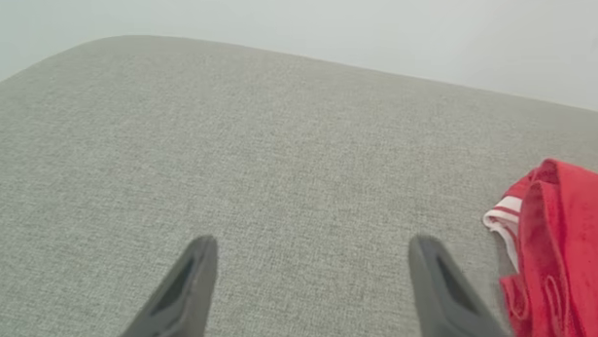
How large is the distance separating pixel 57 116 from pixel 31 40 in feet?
1.60

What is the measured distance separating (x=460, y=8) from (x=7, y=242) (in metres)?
0.57

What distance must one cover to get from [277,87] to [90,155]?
16.5 centimetres

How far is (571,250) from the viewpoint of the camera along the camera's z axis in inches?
7.77

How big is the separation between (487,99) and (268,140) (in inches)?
8.95

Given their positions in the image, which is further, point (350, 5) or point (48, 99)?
point (350, 5)

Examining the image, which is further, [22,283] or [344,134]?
[344,134]

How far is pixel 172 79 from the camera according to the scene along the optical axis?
1.307 ft

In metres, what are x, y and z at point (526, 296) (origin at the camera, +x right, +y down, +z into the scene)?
(0.101, 0.056, 0.200)

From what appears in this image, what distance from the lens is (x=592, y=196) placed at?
215 millimetres

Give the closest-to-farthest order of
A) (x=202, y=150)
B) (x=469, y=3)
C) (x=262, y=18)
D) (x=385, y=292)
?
(x=385, y=292), (x=202, y=150), (x=469, y=3), (x=262, y=18)

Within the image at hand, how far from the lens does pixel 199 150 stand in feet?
0.98

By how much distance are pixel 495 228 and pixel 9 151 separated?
28.9cm

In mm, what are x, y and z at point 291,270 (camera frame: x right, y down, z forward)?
(-4, 48, 221)

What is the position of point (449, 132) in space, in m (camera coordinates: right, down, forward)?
(0.110, -0.025, 0.349)

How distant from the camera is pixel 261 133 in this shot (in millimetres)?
320

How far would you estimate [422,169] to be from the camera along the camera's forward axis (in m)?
0.30

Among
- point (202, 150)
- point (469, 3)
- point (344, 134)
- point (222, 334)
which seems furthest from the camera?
point (469, 3)

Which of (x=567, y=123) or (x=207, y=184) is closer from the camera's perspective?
(x=207, y=184)

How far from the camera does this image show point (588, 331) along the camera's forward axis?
17.2cm

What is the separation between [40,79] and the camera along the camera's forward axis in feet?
1.31

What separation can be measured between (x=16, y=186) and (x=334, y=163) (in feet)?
0.60

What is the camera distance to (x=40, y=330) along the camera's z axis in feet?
0.62
